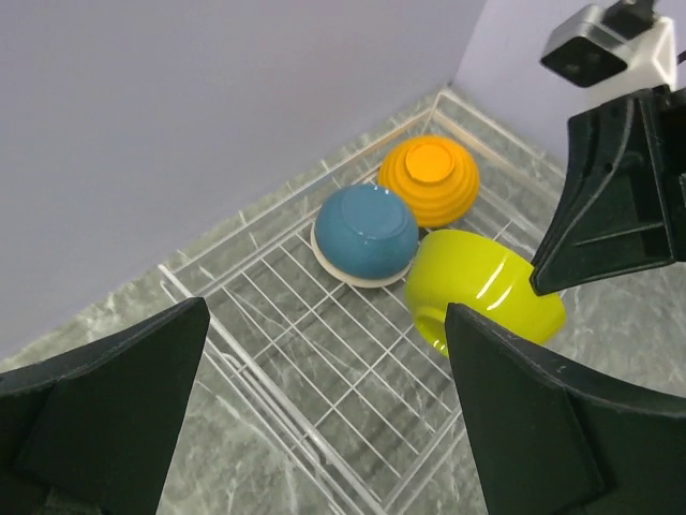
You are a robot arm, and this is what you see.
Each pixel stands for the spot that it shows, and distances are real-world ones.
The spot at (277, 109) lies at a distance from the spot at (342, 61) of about 4.1 inches.
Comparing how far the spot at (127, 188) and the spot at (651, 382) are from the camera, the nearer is the spot at (127, 188).
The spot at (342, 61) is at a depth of 19.7 inches.
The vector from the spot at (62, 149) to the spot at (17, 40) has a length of 3.3 inches.
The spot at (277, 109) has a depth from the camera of 18.6 inches.
